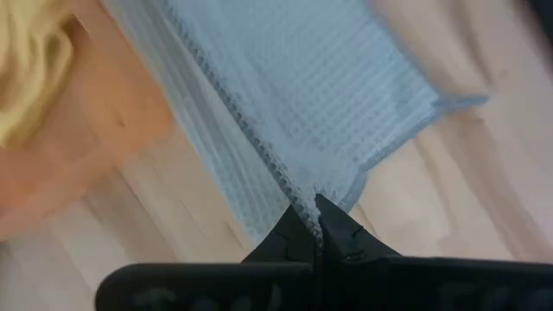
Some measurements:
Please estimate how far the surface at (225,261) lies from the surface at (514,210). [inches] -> 9 inches
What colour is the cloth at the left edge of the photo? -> The cloth at the left edge is yellow.
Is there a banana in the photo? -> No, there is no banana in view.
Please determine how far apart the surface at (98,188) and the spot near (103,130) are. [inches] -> 2 inches
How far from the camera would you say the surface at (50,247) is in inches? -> 9 inches
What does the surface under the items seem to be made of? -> Light wood, or something wood-patterned
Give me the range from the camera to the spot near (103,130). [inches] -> 9 inches
